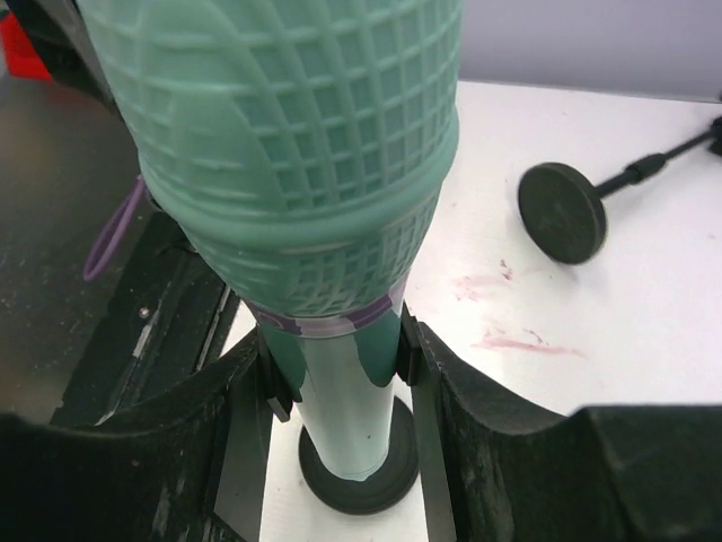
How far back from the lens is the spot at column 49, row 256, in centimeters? 53.7cm
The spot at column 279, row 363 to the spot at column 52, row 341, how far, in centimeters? 48.3cm
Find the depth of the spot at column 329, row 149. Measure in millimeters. 61mm
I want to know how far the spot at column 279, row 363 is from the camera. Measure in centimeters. 12.2cm
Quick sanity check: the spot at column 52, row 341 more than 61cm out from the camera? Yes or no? no
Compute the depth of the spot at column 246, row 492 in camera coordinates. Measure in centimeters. 9.7cm
